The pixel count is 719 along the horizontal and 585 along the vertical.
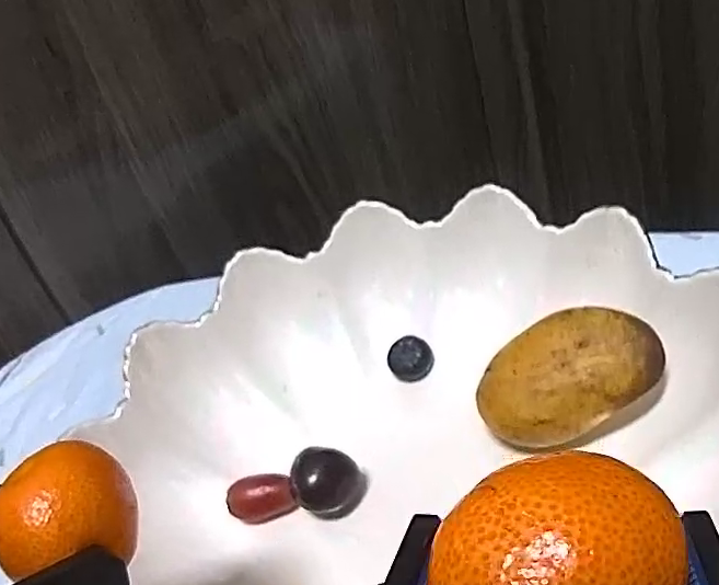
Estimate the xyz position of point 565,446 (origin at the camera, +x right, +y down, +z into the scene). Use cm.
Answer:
(8.1, 6.1, 25.4)

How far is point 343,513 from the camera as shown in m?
0.273

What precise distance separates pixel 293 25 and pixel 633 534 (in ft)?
1.543

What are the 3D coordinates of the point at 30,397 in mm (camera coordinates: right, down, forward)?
(-234, 64, 427)

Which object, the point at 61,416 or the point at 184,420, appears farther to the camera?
the point at 61,416

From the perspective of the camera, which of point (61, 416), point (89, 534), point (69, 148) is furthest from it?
point (69, 148)

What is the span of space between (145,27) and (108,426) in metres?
0.294

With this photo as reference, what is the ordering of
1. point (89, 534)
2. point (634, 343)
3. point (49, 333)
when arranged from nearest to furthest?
point (89, 534), point (634, 343), point (49, 333)

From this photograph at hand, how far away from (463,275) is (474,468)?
0.091 meters

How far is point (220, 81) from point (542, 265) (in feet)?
1.015

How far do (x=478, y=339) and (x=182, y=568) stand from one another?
169 millimetres

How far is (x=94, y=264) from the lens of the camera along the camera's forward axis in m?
0.517

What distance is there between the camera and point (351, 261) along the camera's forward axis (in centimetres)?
32.8

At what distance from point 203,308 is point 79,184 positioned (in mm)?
155

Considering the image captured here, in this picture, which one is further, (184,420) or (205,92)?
(205,92)

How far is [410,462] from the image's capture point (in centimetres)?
28.3

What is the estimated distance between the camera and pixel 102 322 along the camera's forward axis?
0.464 meters

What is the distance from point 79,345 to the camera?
17.81 inches

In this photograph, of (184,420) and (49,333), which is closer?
(184,420)

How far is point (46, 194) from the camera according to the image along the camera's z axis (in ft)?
1.558

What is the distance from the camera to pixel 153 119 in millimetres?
480

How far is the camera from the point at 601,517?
3.32 inches

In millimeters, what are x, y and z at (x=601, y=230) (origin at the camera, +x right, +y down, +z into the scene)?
(99, -27, 267)
